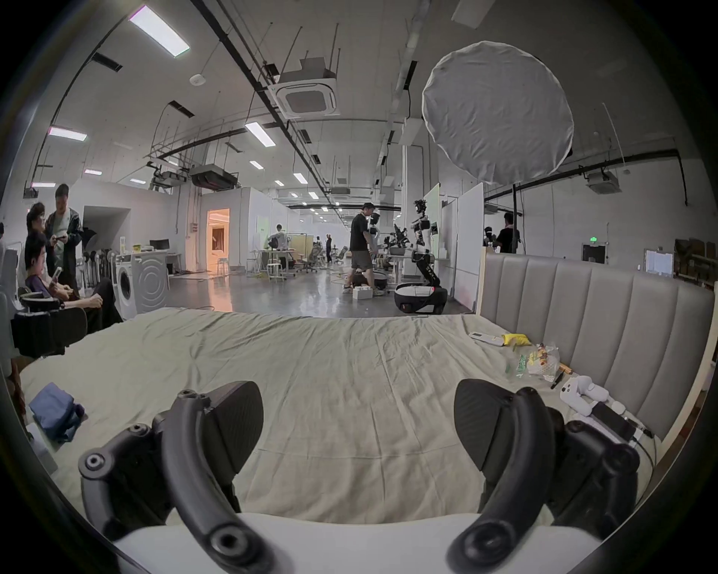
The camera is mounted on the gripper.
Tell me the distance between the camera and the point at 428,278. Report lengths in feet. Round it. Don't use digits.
nine feet
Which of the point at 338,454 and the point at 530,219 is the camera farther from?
the point at 530,219
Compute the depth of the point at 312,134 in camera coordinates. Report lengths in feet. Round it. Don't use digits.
nineteen feet
